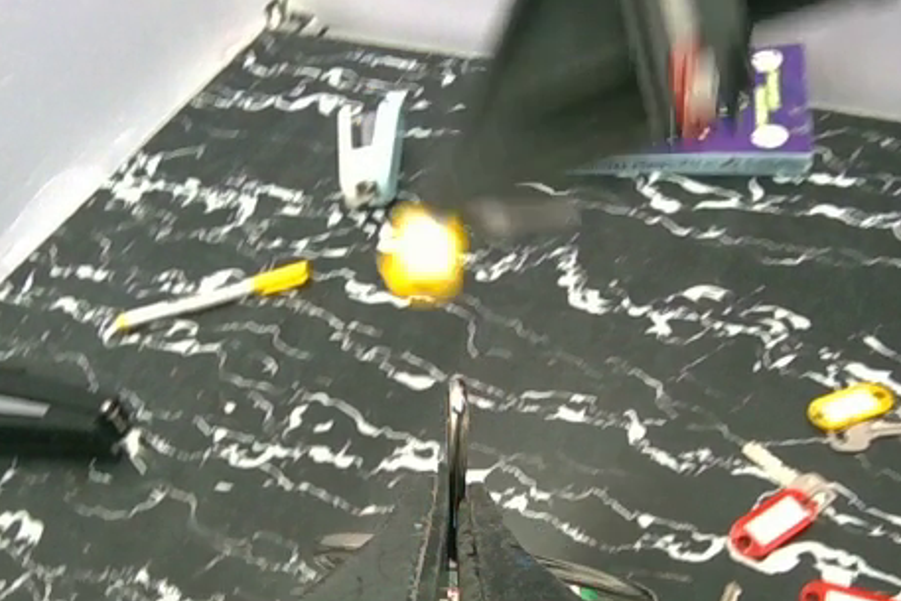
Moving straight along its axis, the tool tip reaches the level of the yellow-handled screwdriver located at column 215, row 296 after 328 mm.
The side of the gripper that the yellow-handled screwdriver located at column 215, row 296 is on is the left.
